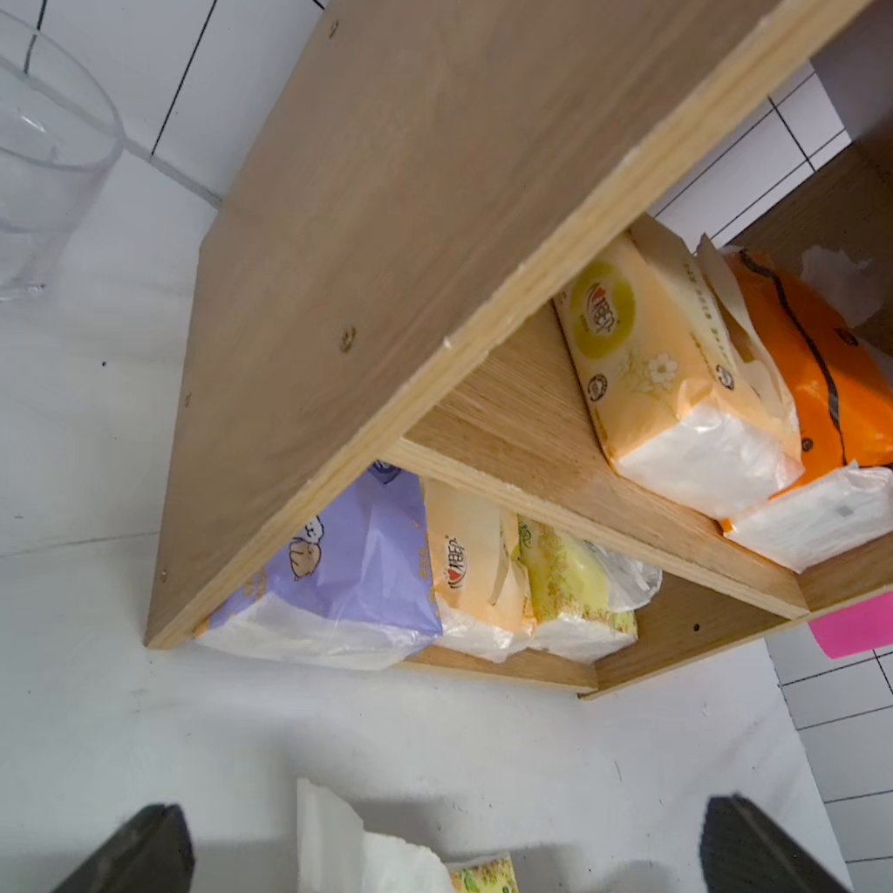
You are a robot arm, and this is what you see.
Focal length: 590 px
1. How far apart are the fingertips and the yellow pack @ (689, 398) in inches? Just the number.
7.2
